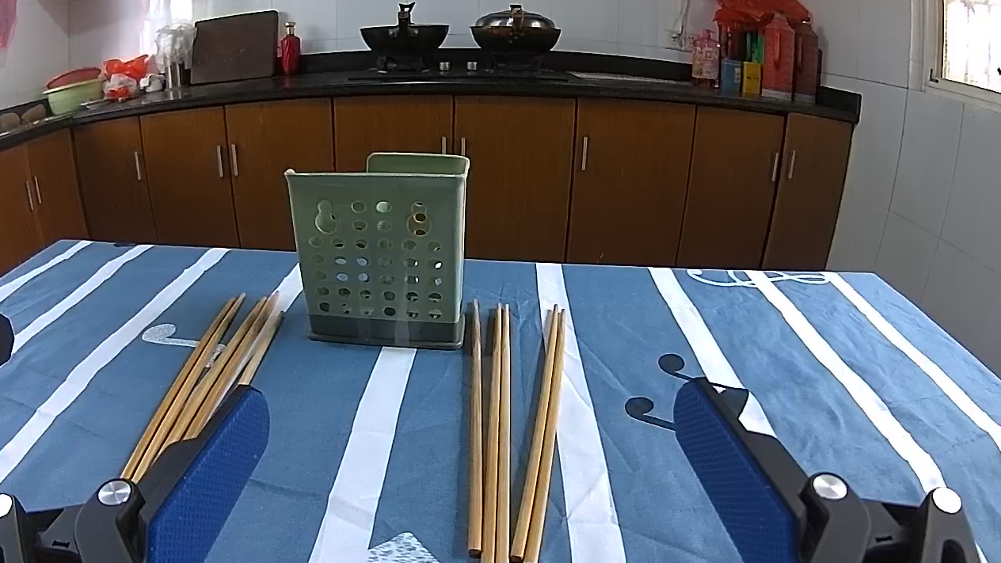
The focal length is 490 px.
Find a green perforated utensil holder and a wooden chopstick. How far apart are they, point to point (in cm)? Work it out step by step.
Green perforated utensil holder: pixel (378, 237), depth ≈ 34.8 cm
Wooden chopstick: pixel (550, 337), depth ≈ 39.1 cm
Gap in the image plane ≈ 15.4 cm
Depth gap = 39.1 - 34.8 = 4.3 cm
Straight-line distance = sqrt(gap in the image plane^2 + depth gap^2) = sqrt(15.4^2 + 4.3^2) = 16.0 cm
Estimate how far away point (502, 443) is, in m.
0.28
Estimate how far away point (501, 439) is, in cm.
28.3
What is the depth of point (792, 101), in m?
1.49
